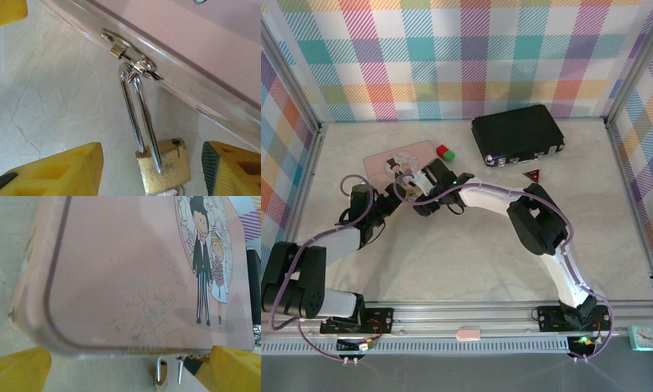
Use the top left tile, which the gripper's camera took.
Measured at the fingertips, my distance to the padlock seen at x=164, y=169 is 26mm.
